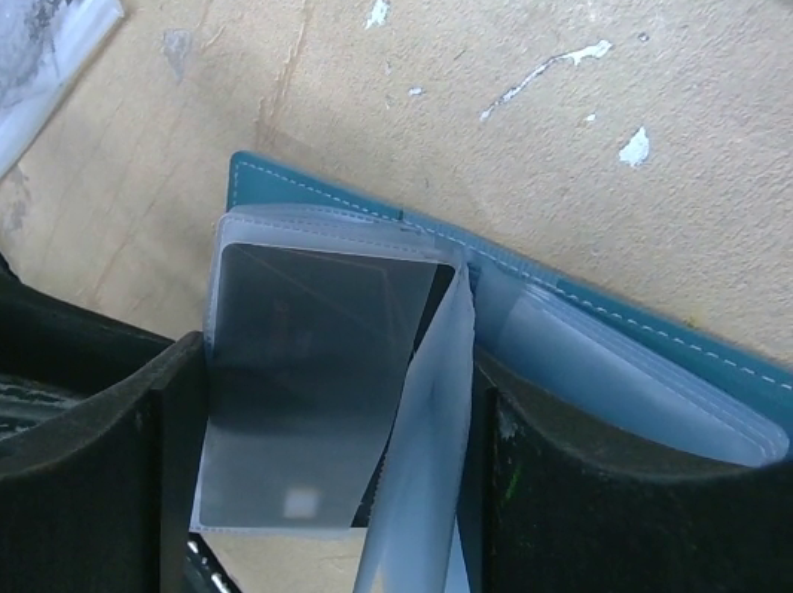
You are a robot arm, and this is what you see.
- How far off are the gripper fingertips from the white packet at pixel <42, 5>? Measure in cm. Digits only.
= 19.9
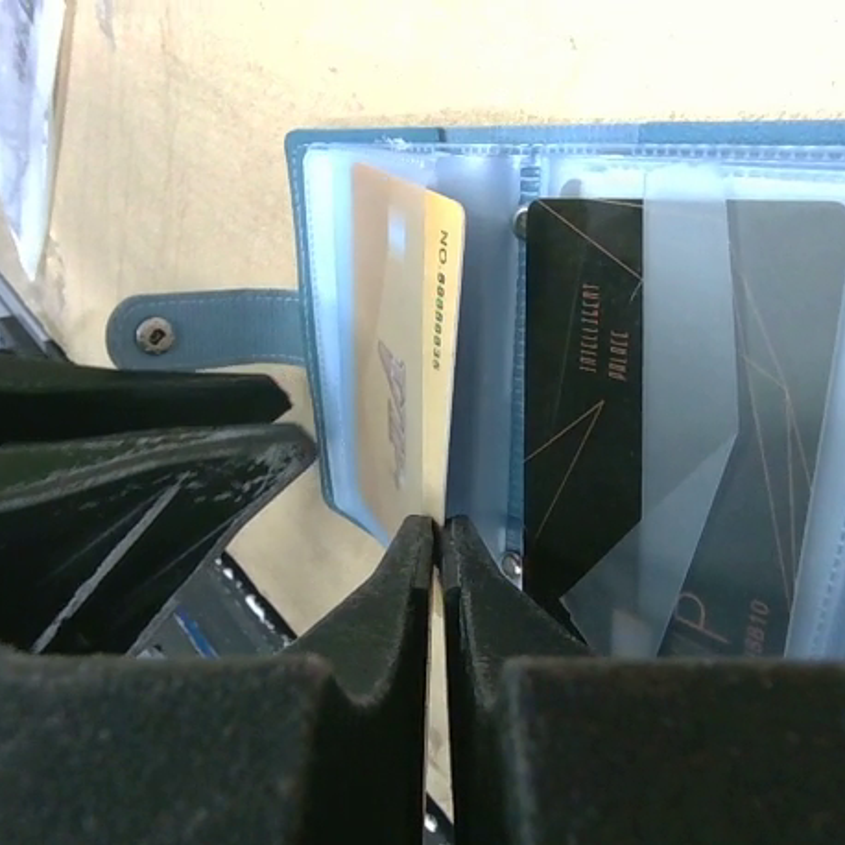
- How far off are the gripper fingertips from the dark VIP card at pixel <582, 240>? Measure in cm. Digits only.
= 6.4
